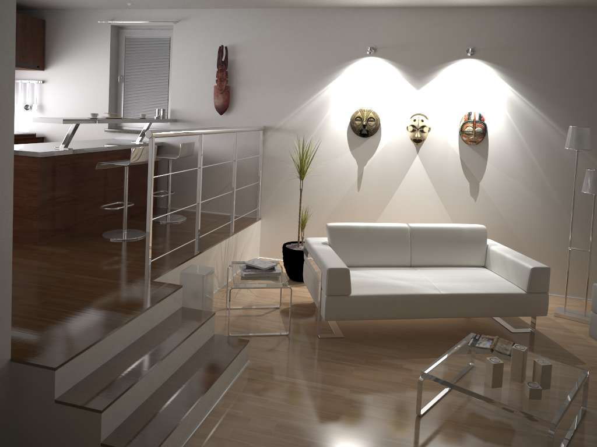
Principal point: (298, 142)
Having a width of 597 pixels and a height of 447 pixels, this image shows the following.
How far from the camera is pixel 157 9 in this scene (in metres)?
5.99

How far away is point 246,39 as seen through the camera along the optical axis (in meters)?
5.72

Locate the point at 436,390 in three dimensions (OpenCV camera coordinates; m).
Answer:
(0.85, 1.53, 3.15)

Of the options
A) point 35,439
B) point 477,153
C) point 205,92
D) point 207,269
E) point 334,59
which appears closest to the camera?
point 35,439

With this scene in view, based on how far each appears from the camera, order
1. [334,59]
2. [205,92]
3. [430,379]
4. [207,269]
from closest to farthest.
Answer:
[430,379]
[207,269]
[334,59]
[205,92]

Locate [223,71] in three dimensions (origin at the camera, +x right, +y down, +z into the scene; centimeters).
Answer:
(-84, -78, 569)

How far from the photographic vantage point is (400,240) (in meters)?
4.38

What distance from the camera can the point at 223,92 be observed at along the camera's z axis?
5744 millimetres

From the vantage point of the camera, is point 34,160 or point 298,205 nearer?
point 34,160

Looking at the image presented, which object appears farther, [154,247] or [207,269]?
[154,247]

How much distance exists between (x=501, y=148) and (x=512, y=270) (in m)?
1.40

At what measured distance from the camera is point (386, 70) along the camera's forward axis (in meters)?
5.33

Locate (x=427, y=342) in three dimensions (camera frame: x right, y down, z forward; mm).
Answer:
(964, 1500, 3811)

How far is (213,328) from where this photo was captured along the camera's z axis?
3.41 meters

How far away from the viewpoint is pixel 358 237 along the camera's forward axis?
14.2ft

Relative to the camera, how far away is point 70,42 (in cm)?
634

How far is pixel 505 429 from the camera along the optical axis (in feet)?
9.11

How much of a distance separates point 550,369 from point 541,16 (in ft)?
11.2

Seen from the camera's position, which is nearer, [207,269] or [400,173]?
[207,269]

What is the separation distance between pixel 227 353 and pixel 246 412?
1.43 feet

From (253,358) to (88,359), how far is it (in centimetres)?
121

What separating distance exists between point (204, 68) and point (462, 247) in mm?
3381

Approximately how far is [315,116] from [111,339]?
333cm
